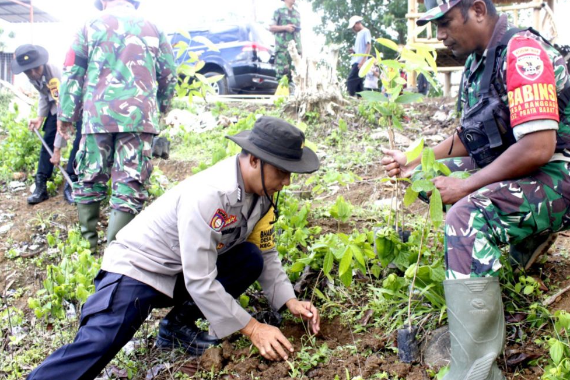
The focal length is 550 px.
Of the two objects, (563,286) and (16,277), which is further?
(16,277)

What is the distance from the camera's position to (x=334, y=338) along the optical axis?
2.65 m

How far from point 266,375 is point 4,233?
3.31 metres

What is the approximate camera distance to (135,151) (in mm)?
3878

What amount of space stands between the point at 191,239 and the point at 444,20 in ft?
4.53

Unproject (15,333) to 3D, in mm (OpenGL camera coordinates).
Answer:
(-1572, -839, -3279)

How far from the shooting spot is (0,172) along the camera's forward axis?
19.4 feet

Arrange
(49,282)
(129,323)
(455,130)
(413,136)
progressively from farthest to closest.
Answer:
1. (413,136)
2. (49,282)
3. (455,130)
4. (129,323)

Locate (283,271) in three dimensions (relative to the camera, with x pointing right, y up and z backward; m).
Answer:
(-0.01, -0.41, -2.79)

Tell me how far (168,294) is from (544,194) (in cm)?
162

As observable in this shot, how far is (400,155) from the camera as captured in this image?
2409mm

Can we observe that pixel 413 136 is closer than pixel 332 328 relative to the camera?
No

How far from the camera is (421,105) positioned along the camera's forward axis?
683 centimetres

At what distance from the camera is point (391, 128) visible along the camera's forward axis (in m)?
2.80

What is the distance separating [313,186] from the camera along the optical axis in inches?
177

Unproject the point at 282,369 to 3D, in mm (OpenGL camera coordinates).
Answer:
(-12, -785, -2417)

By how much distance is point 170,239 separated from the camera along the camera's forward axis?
7.89ft

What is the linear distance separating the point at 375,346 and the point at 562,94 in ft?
4.30

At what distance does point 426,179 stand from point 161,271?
1.18m

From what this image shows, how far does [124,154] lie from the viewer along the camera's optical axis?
12.6 ft

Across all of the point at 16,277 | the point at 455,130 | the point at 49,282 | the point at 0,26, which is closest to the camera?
the point at 455,130

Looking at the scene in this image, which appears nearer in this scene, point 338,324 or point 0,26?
point 338,324

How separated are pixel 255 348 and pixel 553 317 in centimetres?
131
